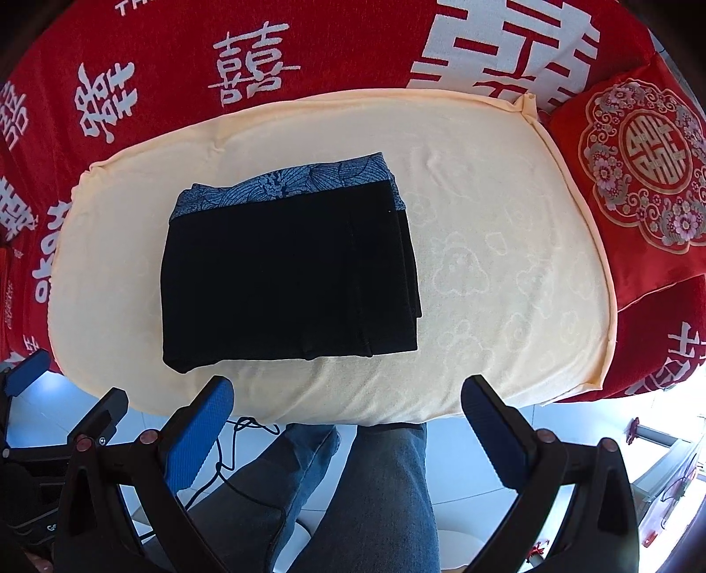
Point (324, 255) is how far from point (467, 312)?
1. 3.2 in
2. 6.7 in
2
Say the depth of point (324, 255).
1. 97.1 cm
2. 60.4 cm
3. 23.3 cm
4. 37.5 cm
3
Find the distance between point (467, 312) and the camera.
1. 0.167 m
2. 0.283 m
2
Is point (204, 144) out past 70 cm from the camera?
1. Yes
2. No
2
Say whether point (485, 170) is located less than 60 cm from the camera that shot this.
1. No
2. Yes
2
